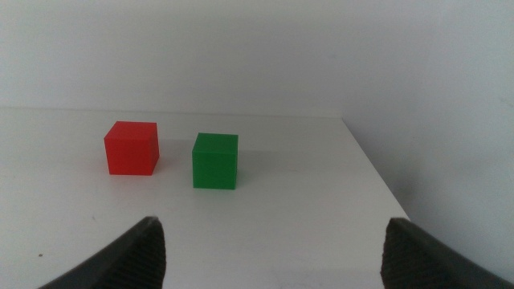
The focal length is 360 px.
- TCP to the red cube along tool axis: 31.0 cm
- side shift to align with the red cube: 15.9 cm left
